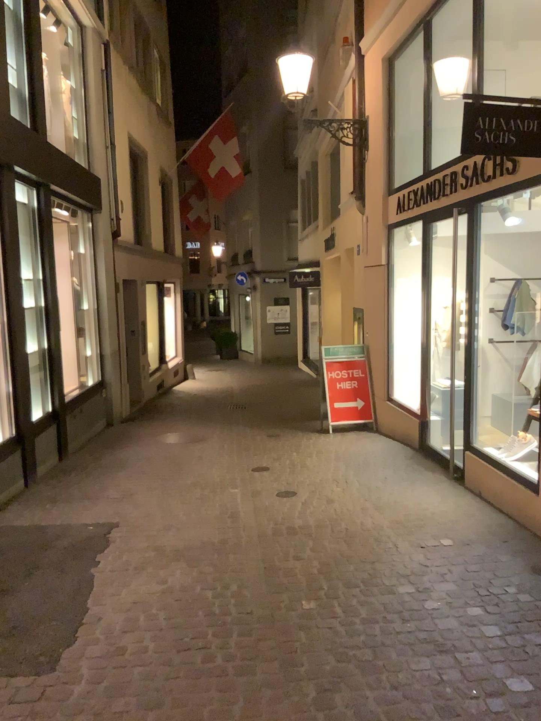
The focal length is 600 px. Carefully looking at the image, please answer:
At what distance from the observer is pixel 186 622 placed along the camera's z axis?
310 centimetres

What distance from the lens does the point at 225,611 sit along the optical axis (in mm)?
3209

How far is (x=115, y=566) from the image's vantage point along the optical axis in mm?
3812

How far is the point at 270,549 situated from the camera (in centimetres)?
406

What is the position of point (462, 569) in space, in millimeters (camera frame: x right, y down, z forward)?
(1161, 1304, 3625)

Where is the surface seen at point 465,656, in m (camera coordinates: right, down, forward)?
(0.89, 1.37, 2.72)

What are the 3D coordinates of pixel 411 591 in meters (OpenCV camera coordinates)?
(0.79, 1.34, 3.36)

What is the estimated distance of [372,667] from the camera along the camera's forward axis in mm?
2668

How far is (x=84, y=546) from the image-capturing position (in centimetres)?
416

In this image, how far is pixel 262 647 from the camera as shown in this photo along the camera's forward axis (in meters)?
2.86

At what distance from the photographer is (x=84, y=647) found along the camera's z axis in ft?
9.45

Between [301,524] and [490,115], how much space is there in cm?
305

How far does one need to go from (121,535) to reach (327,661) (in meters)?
2.09

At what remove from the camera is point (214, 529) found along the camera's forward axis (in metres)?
4.44
